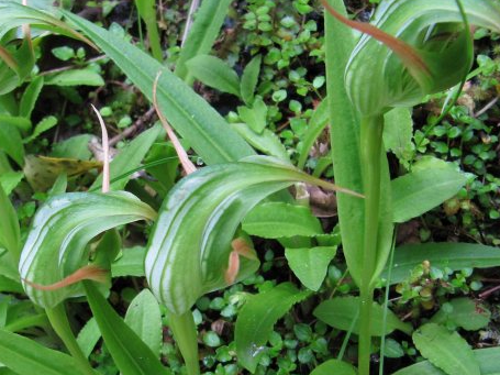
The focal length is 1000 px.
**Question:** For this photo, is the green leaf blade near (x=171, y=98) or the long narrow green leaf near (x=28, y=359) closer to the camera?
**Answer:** The long narrow green leaf.

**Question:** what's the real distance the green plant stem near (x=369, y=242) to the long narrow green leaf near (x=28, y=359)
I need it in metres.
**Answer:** 0.107m.

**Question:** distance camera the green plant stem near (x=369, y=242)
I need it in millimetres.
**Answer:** 275mm.

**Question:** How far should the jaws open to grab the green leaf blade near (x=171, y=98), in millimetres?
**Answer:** 12mm.

